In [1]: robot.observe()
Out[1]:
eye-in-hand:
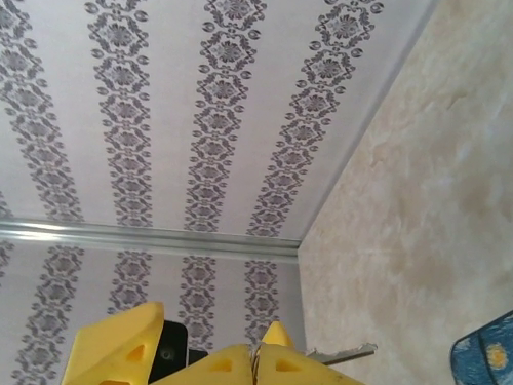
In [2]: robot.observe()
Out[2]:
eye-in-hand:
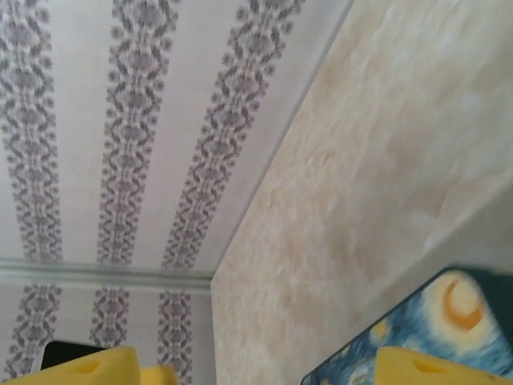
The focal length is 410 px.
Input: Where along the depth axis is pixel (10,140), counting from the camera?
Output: 57.4 centimeters
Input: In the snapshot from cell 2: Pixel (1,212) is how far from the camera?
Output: 68.9 centimeters
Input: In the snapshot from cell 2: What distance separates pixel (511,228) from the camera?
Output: 22.5 centimeters
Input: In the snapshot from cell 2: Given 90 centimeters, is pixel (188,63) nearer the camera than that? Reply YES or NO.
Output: YES
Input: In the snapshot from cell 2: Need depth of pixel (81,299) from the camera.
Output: 82.0 centimeters
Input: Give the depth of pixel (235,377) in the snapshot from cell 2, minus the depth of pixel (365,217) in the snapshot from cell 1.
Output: 9.7 centimeters
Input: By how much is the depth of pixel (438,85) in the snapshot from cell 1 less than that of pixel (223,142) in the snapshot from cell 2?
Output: 21.1 centimeters
